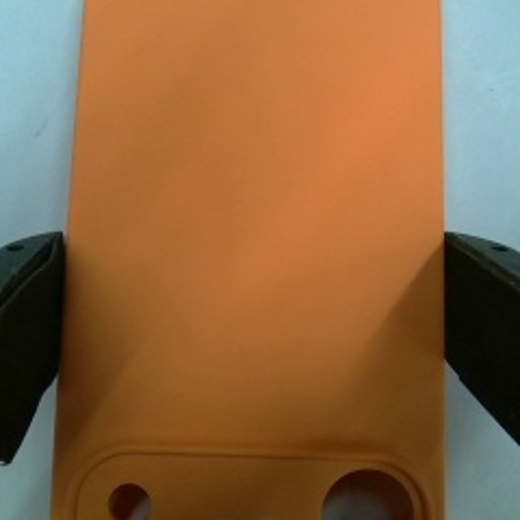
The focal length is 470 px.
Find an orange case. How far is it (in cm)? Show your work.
Location: (250, 382)
Edges: (70, 260), (440, 260)
Apparent span = 440 − 70 = 370 px
Actual span ≈ 6.8 cm
Distance from the camera = focal length × actual span ÷ apparent span = 470 × 6.8 ÷ 370 = 8.6 cm
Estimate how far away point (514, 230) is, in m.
0.106
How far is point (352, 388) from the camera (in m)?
0.083
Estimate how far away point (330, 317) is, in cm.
8.4
